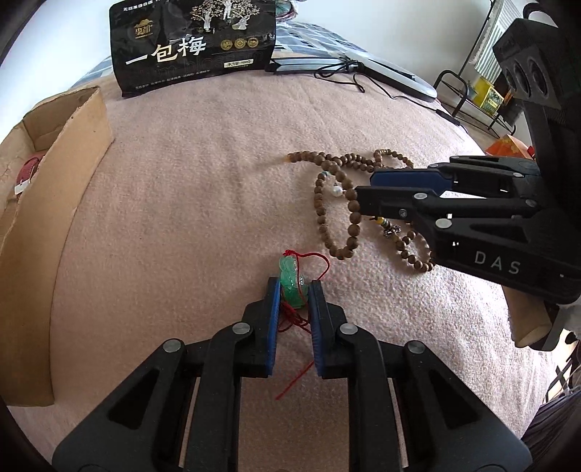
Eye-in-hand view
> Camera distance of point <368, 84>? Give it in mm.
Close to 332 millimetres.
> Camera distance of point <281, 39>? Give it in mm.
Close to 515 millimetres.
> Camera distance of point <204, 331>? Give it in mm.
Close to 101 millimetres.
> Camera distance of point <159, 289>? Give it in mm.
Close to 107 millimetres.
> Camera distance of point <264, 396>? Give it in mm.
Close to 89 millimetres.
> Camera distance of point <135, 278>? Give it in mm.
Close to 106 millimetres.
